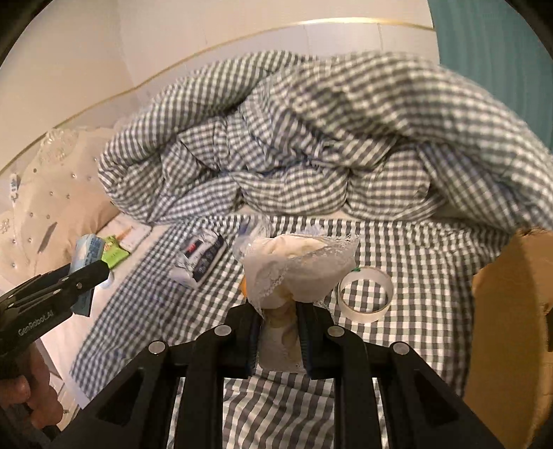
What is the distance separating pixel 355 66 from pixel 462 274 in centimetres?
38.2

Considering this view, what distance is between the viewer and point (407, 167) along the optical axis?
33.6cm

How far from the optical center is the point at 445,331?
208 mm

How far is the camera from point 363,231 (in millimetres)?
395

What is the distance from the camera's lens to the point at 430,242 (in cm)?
32.9

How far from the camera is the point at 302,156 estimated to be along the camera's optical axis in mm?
422

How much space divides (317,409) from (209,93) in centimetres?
58.8

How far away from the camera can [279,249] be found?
0.115 m

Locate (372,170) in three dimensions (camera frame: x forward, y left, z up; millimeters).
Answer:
(387, -187, 106)

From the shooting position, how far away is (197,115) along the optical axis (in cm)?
43.8

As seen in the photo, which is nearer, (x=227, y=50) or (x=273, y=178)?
(x=273, y=178)

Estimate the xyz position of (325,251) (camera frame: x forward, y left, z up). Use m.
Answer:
(0.103, -0.024, -0.013)

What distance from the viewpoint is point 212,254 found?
0.407m

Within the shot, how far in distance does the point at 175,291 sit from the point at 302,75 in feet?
1.503

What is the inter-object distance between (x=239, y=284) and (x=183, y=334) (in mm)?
132

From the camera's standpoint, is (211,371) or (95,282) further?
(95,282)
